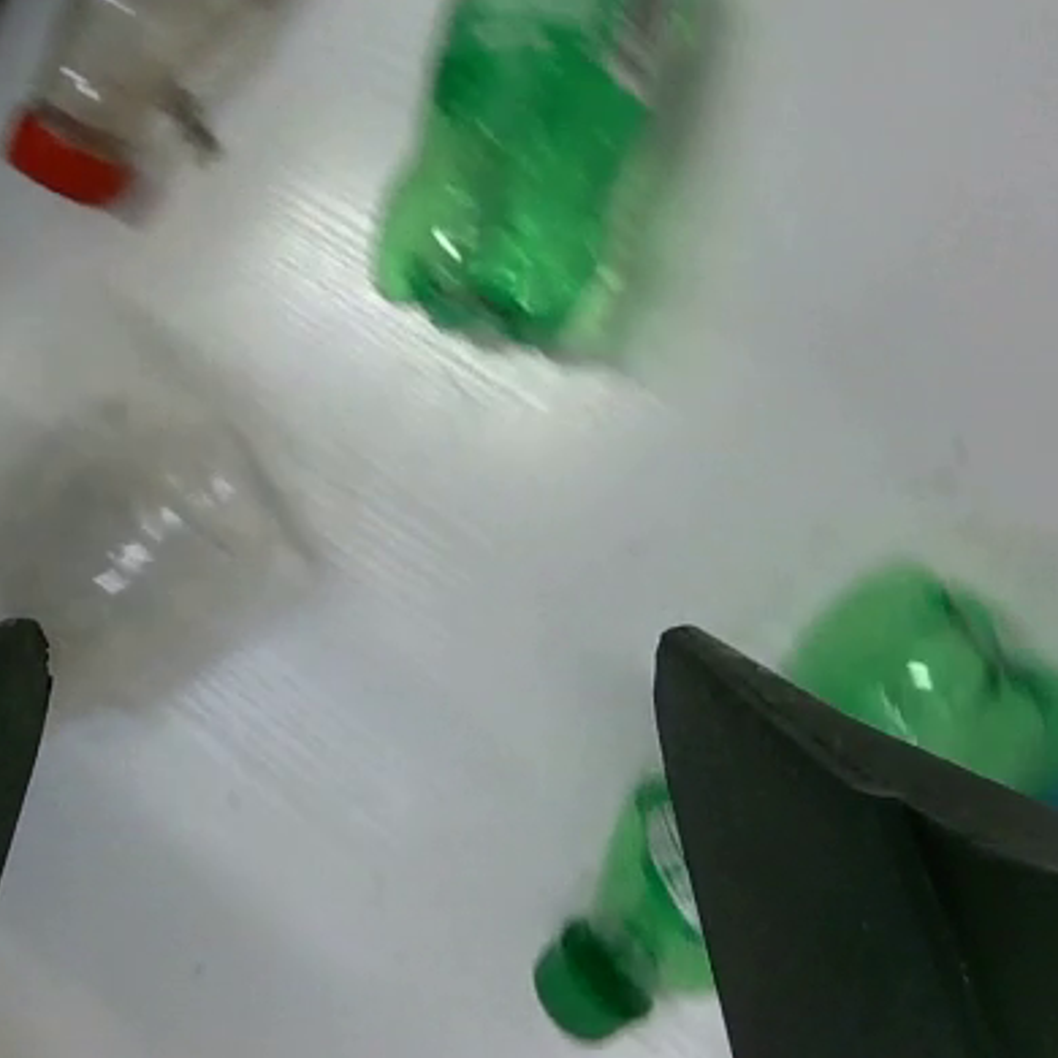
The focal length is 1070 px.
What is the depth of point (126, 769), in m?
0.377
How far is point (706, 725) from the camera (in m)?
0.124
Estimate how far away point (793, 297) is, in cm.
29.7
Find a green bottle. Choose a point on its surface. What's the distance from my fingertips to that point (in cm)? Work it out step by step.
Where the fingertips would meet: pixel (345, 647), depth ≈ 14.9 cm
Green bottle: pixel (505, 240), depth ≈ 27.3 cm
Ahead = object depth - fingertip depth = 27.3 - 14.9 = 12.4 cm
Right of the fingertips ≈ 3.6 cm
Down from the fingertips ≈ -8.8 cm
Distance = √(ahead² + right² + down²) = √(12.4² + 3.6² + (-8.8)²) = 15.6 cm
